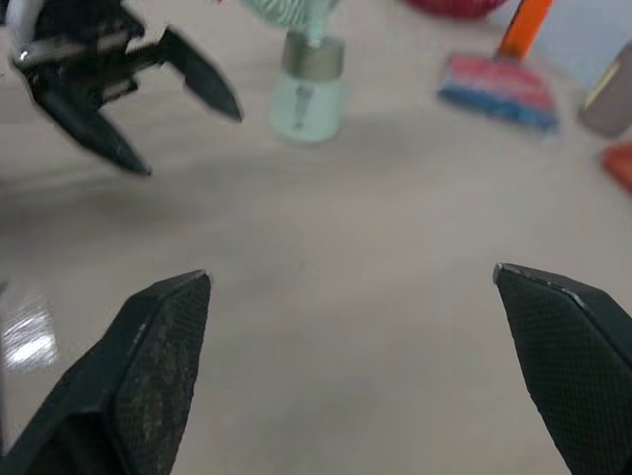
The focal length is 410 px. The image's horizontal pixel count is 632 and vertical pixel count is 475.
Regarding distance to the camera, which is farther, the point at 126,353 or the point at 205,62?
the point at 205,62

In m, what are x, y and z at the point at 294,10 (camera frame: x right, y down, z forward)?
(-0.019, -0.198, 0.359)

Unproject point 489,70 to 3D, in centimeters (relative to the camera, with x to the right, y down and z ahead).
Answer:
(22.4, -21.6, 52.4)

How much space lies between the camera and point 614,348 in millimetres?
61

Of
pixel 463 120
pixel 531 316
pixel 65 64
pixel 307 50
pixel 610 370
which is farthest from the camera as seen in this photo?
pixel 463 120

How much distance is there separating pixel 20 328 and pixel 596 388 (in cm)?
32.3

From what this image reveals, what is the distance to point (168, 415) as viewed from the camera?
0.072m

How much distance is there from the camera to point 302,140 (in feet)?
1.395

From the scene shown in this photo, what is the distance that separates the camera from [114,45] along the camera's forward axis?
0.259 metres

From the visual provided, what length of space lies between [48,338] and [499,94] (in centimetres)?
52.3

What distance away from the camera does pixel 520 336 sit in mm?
88

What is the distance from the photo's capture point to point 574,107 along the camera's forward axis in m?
0.548

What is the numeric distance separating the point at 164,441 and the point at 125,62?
27.2 centimetres

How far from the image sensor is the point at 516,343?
90mm

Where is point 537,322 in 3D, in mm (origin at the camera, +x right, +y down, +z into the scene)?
(45, 17, 82)

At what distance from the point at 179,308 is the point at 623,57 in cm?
59.1

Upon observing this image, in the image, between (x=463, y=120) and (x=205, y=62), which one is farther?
(x=463, y=120)

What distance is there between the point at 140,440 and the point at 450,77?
535 millimetres

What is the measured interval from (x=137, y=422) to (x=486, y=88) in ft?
1.770

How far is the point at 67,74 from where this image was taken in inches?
9.45

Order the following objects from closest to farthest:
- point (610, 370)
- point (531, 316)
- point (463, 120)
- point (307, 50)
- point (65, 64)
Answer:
point (610, 370)
point (531, 316)
point (65, 64)
point (307, 50)
point (463, 120)

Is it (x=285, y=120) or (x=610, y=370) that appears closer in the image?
(x=610, y=370)

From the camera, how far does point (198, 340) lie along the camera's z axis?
0.091m
